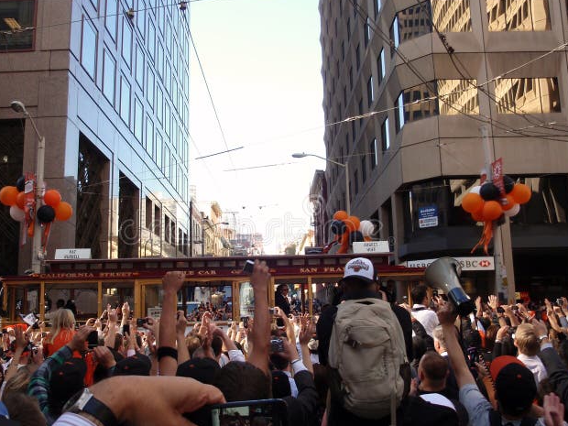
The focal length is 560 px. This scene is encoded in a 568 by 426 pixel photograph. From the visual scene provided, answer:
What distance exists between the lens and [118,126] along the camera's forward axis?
34.6m

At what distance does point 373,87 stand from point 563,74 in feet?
36.2

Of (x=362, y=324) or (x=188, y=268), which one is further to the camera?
(x=188, y=268)

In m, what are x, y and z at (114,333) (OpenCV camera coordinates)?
(-1.87, 1.32, 6.06)

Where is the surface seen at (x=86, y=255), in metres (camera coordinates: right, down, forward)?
(-6.59, 1.41, 18.39)

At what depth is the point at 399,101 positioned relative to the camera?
29.8 metres

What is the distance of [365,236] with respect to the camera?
26.2m

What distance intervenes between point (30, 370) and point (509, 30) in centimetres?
2924

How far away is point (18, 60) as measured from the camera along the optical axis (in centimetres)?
2624

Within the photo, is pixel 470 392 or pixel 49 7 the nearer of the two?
pixel 470 392

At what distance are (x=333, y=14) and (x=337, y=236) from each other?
3547 cm

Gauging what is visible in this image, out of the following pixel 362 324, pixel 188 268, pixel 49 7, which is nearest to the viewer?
pixel 362 324

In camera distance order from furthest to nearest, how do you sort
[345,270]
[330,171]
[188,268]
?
[330,171], [188,268], [345,270]

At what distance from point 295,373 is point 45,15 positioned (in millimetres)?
27535

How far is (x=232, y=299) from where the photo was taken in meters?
15.7

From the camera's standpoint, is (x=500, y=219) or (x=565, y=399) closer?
(x=565, y=399)

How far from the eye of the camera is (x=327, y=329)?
3711 mm

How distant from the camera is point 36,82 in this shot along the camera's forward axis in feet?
85.4

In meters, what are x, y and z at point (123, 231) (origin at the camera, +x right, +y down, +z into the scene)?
(-11.13, 1.27, 38.25)

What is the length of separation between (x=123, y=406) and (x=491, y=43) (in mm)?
30444

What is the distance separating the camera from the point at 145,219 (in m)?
42.0

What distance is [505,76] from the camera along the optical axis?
28.7 m

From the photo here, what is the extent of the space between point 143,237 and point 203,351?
3673 centimetres
